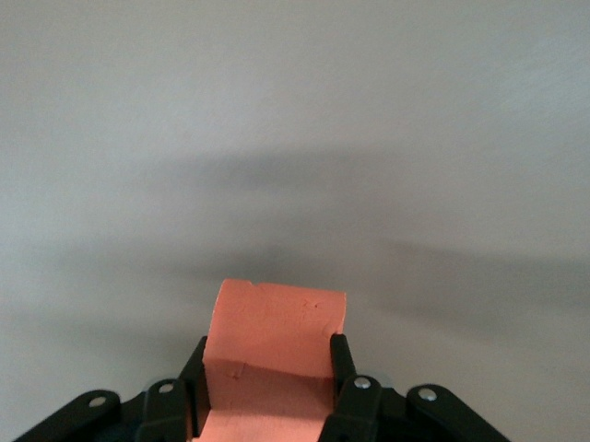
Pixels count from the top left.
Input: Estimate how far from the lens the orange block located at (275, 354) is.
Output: About 14.2 cm.
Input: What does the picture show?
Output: A black robot gripper holds an orange block between its fingers, in front of a plain grey surface with soft shadows.
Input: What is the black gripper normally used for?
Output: grasping and holding objects
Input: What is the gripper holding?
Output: an orange block
